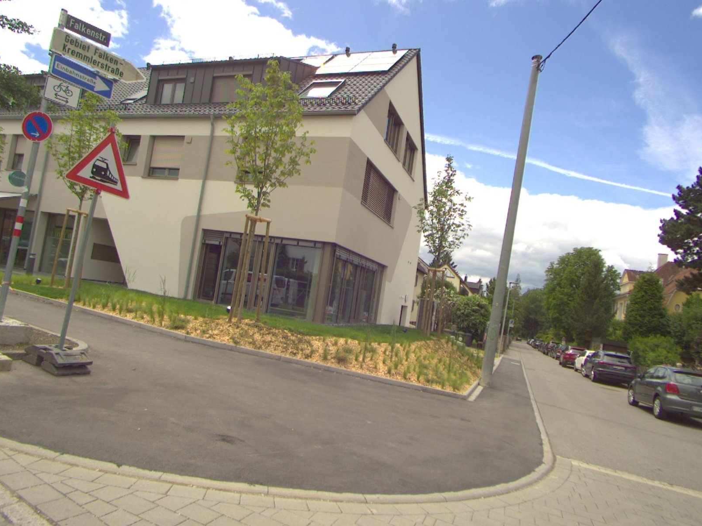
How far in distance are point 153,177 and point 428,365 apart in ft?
45.4

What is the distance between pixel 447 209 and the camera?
52.0 ft

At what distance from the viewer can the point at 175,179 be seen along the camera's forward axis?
56.2ft

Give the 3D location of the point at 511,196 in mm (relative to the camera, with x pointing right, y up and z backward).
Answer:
(4539, 1798, -12309)

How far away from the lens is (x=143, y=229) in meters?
17.5

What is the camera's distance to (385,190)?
64.0ft

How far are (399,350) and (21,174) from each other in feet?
64.7

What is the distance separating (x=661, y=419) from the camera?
1185 centimetres

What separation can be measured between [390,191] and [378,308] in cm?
529

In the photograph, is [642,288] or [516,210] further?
[642,288]

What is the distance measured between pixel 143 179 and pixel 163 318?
10292 millimetres

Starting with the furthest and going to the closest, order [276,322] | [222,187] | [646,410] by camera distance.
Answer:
[222,187], [646,410], [276,322]

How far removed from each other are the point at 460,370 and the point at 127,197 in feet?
29.3

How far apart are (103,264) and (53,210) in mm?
3096

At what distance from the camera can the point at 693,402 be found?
11.3m

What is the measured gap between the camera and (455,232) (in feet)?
49.8

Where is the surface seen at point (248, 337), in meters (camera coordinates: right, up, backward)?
(-2.14, -1.50, -9.01)

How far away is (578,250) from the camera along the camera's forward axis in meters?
68.6

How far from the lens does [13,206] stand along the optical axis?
20561 millimetres

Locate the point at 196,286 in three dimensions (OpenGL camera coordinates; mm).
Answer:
(-5866, -859, -16347)

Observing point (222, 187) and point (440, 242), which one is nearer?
point (440, 242)

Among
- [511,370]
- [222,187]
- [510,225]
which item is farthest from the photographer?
[511,370]

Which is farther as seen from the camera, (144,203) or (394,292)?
(394,292)
